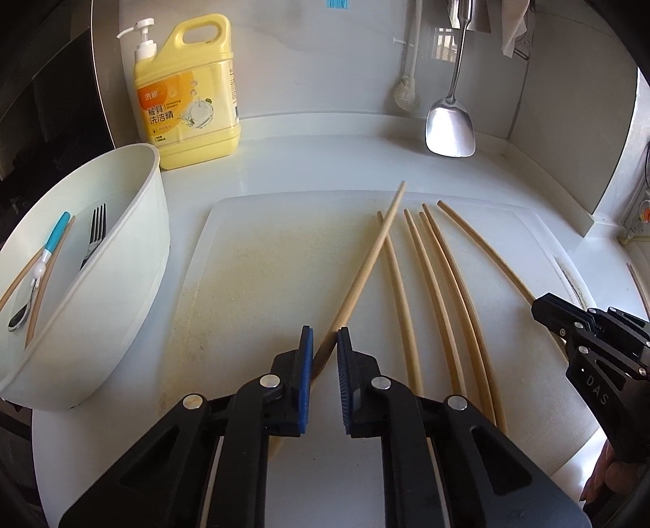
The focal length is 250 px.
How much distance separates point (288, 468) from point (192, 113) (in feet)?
1.194

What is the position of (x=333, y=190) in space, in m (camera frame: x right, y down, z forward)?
(0.008, -0.077, 0.229)

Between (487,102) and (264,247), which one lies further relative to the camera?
(487,102)

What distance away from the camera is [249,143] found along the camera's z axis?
13.28 inches

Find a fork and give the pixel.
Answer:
[96,231]

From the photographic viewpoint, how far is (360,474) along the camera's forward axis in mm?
87

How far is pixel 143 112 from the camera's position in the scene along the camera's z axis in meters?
0.212

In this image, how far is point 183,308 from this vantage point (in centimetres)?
14.2

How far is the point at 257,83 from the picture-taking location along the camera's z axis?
291mm

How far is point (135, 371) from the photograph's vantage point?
0.385 feet

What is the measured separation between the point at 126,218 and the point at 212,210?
0.370 feet

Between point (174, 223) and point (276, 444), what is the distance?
215mm

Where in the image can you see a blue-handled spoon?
(45, 259)

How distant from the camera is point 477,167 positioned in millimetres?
328

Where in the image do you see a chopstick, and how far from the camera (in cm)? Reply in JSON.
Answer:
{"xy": [373, 252], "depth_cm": 17.2}

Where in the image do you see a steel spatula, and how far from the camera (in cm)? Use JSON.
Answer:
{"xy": [449, 126], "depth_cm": 29.6}

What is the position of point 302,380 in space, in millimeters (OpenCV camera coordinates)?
(-8, 37, 78)

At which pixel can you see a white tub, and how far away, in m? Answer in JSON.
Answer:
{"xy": [157, 211], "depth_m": 0.140}

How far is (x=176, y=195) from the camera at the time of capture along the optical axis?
0.247 metres

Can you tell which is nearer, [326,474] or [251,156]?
[326,474]

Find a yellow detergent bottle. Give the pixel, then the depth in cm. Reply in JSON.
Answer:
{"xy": [188, 93], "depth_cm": 21.5}

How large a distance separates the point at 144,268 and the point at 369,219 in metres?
0.173
